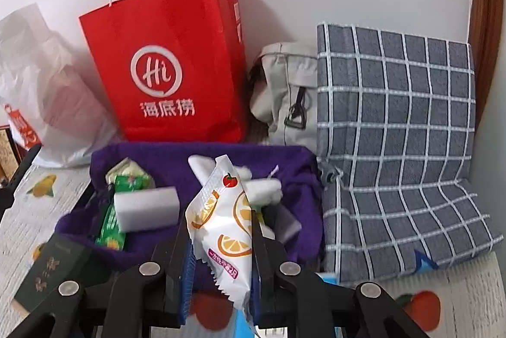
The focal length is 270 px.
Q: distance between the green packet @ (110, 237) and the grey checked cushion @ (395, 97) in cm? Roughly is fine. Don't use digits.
forty-two centimetres
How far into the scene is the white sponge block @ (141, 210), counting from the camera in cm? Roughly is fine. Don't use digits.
thirty-one centimetres
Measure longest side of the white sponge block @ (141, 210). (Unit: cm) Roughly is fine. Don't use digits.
eight centimetres
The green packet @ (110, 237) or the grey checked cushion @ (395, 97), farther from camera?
the green packet
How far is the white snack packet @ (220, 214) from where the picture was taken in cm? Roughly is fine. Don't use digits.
ten centimetres
